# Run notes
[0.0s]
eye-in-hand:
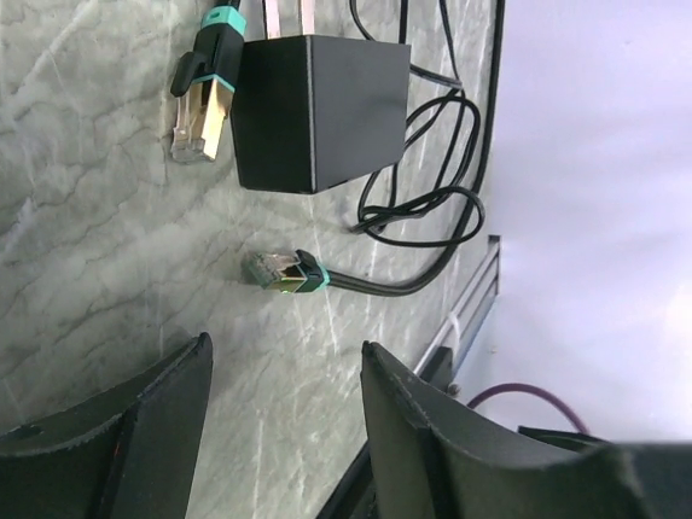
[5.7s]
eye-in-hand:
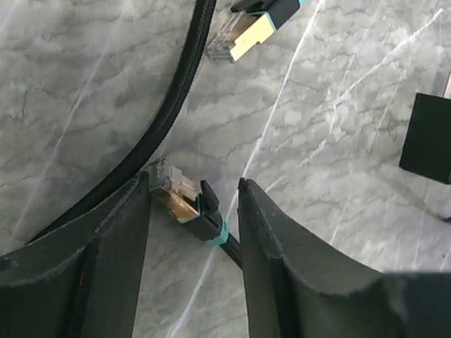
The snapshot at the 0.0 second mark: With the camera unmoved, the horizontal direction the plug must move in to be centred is right.
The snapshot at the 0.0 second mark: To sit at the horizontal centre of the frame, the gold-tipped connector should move right.
